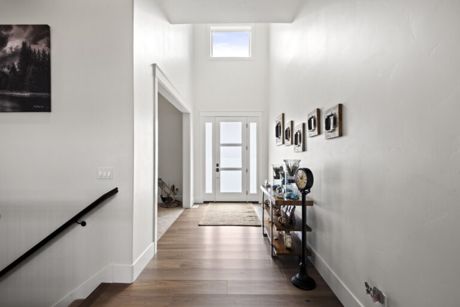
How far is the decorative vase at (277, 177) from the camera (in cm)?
339.1
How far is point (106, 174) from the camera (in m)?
2.178
